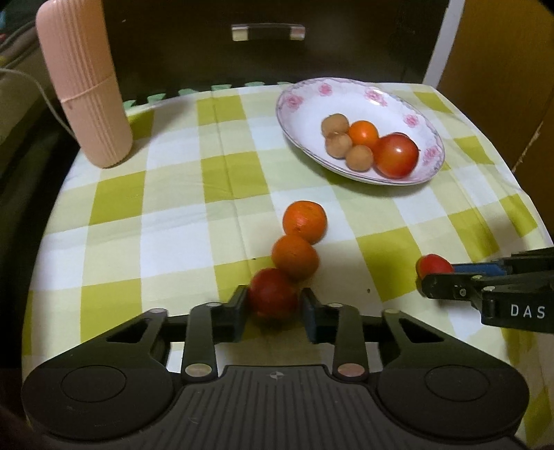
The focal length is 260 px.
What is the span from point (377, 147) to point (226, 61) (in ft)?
0.76

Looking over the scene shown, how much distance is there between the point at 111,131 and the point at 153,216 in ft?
0.32

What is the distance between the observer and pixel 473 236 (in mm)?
210

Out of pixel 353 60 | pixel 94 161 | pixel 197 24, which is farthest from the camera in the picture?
pixel 353 60

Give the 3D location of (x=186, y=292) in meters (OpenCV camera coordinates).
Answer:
(-0.062, 0.040, 0.169)

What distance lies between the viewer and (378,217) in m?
0.22

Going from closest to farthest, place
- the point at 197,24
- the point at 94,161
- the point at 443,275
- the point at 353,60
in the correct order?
the point at 443,275, the point at 94,161, the point at 197,24, the point at 353,60

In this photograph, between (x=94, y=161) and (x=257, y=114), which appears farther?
(x=257, y=114)

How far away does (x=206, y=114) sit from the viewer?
27.7 centimetres

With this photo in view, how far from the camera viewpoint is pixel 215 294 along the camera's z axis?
170 mm

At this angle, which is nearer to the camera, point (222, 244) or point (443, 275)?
point (443, 275)

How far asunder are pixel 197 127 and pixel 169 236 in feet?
0.47

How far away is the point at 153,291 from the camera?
0.544 feet

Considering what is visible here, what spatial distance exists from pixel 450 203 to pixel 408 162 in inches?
3.23

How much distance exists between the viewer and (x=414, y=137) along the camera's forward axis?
0.850 feet

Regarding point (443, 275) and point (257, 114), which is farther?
point (257, 114)

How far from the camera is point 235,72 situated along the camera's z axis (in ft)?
1.00

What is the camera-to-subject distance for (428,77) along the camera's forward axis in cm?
71.8

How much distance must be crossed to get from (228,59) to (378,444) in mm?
379

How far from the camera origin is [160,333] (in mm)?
80

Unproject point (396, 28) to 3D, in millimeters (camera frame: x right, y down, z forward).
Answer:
(177, -303, 260)

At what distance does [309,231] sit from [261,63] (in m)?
0.26

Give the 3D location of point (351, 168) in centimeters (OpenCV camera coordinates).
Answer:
(6.8, -6.0, 22.6)
